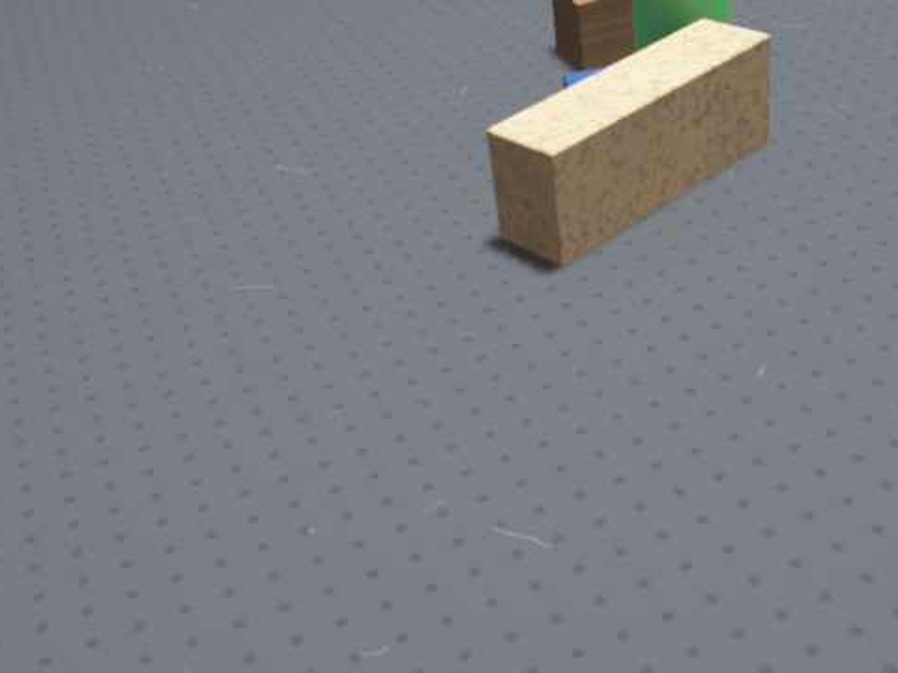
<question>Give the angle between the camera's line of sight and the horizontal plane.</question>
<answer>about 35°</answer>
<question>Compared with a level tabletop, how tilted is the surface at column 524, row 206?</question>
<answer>about 90°</answer>
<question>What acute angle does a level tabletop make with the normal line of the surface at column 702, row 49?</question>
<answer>about 90°</answer>
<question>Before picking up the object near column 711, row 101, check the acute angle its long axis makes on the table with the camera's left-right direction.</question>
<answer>about 41°</answer>
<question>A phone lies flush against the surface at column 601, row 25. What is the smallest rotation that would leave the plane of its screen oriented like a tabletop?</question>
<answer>about 90°</answer>
